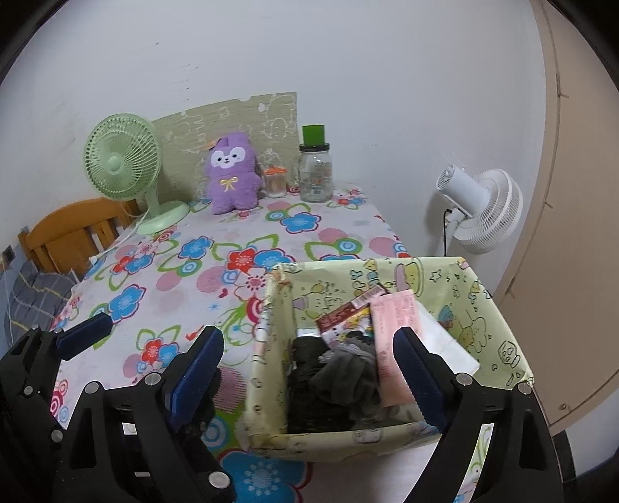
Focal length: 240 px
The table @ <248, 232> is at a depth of 473 millimeters.
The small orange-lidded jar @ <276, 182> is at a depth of 594 millimeters.
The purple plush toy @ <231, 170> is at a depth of 528 millimeters.
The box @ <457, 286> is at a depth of 212 millimeters.
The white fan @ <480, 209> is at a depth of 550 millimeters.
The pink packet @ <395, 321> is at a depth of 182 millimeters.
